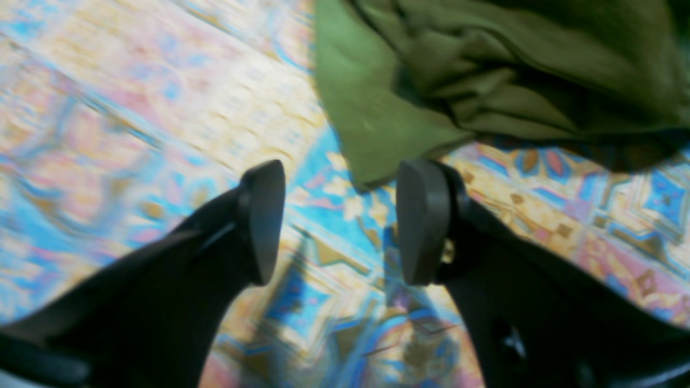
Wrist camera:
<question>Is the distance from the camera to the surface at (534, 279) greater than the distance to the surface at (124, 230)? (Y/N)</question>
<answer>N.</answer>
<question>What's the depth to the surface at (191, 191)?</question>
<answer>Around 194 millimetres.</answer>
<question>From the surface at (191, 191), how far is the surface at (201, 285)?</question>
<answer>Close to 142 millimetres.</answer>
<question>Based on this photo, what's the distance between the surface at (634, 290) and the surface at (124, 230)?</question>
<answer>Just about 318 millimetres.</answer>
<question>How far away from the viewer does the surface at (452, 91) sit?</question>
<answer>Roughly 189 millimetres from the viewpoint.</answer>
<question>What's the camera depth reading for the surface at (634, 290)?</question>
<answer>That's 172 millimetres.</answer>
<question>Is the surface at (201, 285) nearer than 92 millimetres to the camera or not? (Y/N)</question>
<answer>Y.</answer>
<question>Could you estimate how far the surface at (521, 47) is from the camera?</question>
<answer>The camera is 166 millimetres from the surface at (521, 47).</answer>
